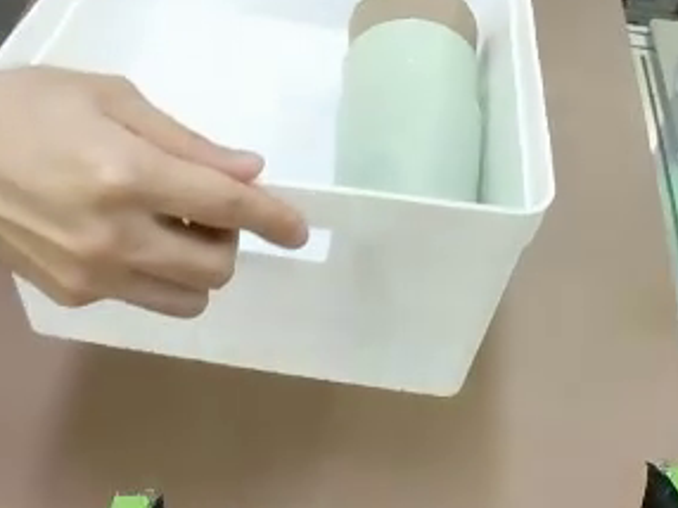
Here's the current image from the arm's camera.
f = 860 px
### What's the z-distance of point 117,359 from the camera?
568mm

### Measure the straight-line distance from point 555,430 to point 112,191.
365mm

### Could you estimate how far point 555,430 is from the camera?
542mm

### what is distance of point 162,22 to the camera
572mm

### Point 304,300 nearer to the lens than point 112,191?
nope

### How far away from the viewer does point 316,89 sit?
576mm

